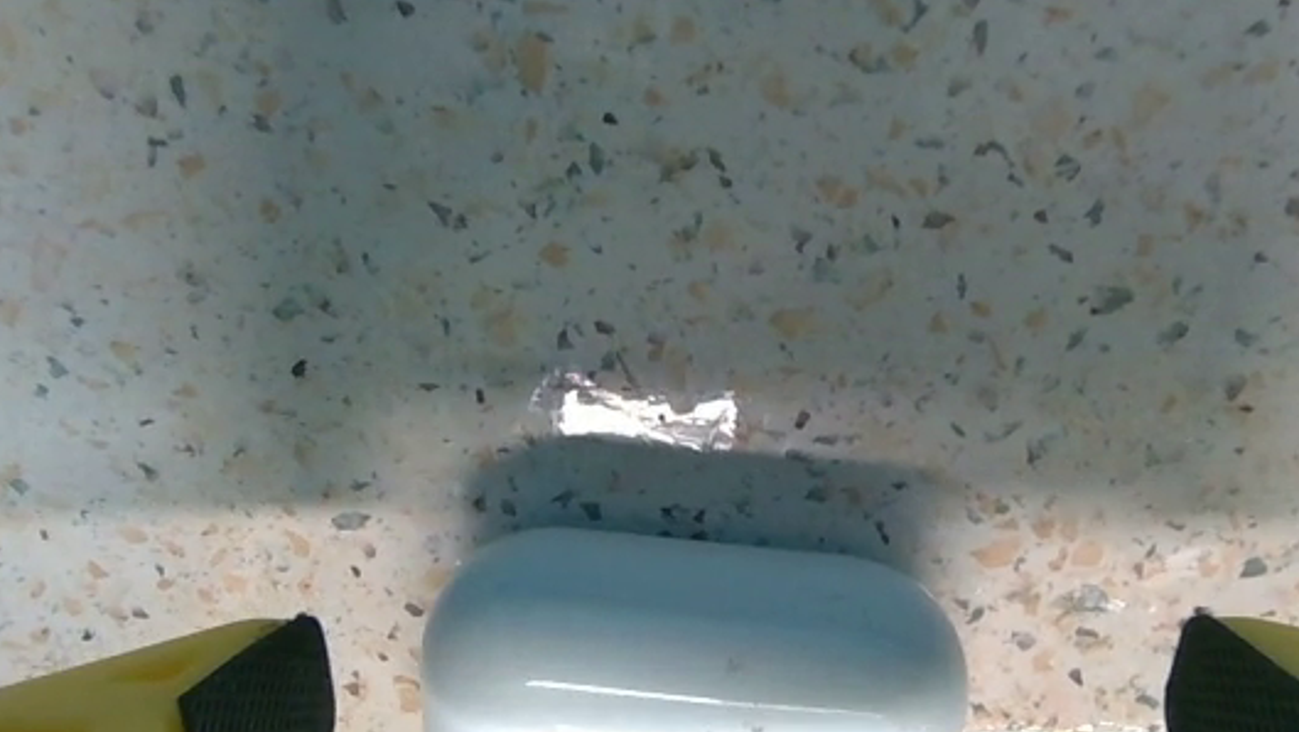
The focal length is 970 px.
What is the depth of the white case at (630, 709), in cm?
10.2
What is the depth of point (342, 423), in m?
0.109
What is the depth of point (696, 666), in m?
0.099
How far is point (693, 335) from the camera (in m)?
0.104
